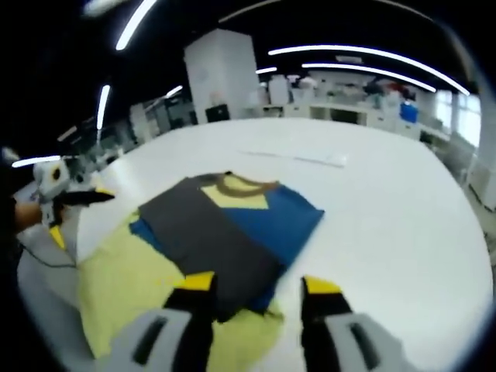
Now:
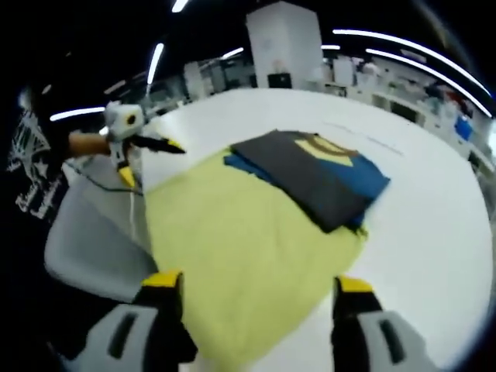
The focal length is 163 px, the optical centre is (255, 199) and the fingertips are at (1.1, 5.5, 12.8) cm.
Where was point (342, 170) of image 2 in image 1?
[252, 218]
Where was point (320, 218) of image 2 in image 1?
[214, 300]
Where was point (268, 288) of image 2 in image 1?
out of view
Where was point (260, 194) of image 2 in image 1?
[153, 273]
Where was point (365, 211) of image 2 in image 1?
[278, 279]
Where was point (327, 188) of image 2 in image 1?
[227, 252]
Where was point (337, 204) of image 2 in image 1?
[237, 276]
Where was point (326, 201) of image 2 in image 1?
[223, 272]
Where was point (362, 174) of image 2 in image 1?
[280, 216]
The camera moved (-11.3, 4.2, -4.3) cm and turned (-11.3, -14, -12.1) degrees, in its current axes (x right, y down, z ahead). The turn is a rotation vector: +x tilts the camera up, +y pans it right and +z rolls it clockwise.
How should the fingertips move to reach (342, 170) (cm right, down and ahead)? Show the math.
Same point in image 1: (252, 218)
Lens distortion: too large to triangulate
Depth ≈ 27.2 cm
Right of the camera ≈ 16.5 cm
Down from the camera ≈ -5.4 cm
From the fingertips = (right, down, depth) - fingertips = (16.5, -5.4, 27.2) - (1.1, 5.5, 12.8) = (15.4, -10.9, 14.4) cm
Between the fingers? no
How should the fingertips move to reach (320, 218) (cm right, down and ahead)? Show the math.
Same point in image 1: (214, 300)
Lens distortion: too large to triangulate
Depth ≈ 20.1 cm
Right of the camera ≈ 8.6 cm
Down from the camera ≈ 2.4 cm
From the fingertips = (right, down, depth) - fingertips = (8.6, 2.4, 20.1) - (1.1, 5.5, 12.8) = (7.5, -3.1, 7.3) cm
Between the fingers? no
